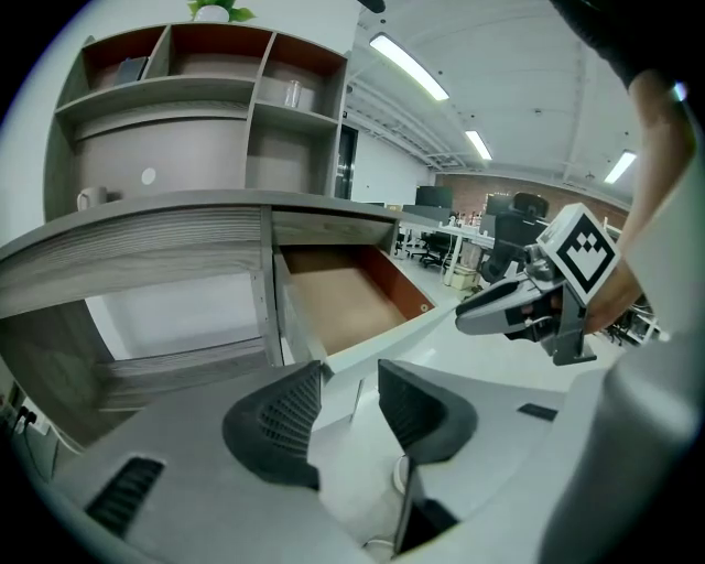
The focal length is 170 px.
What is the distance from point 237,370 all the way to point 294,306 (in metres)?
0.464

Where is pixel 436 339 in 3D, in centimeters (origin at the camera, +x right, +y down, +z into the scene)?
(65.8, 45.7, 117.7)

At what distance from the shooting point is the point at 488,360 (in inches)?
37.49

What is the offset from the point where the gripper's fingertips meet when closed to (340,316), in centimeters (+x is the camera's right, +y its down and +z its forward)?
(-2.4, -0.4, 11.6)

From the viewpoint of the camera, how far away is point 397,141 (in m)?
3.127

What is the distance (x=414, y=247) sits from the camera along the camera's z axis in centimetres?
387.0

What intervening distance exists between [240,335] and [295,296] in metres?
0.458

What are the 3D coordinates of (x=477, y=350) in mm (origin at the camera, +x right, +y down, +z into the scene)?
(968, 539, 1053)

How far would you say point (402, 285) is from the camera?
0.262 metres

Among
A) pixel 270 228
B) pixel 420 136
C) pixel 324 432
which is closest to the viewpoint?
pixel 270 228

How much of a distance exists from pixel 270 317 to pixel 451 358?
4.037 feet

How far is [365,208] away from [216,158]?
52.2cm

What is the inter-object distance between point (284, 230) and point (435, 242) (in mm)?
3130

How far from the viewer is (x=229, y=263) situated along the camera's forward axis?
0.154 metres

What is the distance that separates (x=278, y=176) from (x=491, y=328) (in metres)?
0.639

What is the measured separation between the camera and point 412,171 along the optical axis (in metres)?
4.031

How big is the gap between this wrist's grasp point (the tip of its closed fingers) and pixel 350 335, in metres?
0.102

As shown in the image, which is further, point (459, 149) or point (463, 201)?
point (463, 201)

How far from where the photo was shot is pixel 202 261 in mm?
135

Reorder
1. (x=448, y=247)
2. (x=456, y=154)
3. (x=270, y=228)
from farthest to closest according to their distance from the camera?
(x=456, y=154)
(x=448, y=247)
(x=270, y=228)

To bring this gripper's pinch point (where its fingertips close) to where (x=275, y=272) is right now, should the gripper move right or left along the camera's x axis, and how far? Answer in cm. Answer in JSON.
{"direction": "left", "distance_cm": 9.7}

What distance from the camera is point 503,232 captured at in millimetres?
1104

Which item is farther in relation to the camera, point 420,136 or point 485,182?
point 485,182

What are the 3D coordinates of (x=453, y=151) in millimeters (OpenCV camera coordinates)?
(2530, -3269, 3152)

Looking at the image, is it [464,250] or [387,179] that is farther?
[387,179]

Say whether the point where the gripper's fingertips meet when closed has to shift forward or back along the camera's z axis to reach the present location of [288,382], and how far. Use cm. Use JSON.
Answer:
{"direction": "back", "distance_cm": 3.3}

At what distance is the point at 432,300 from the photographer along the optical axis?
0.228 meters
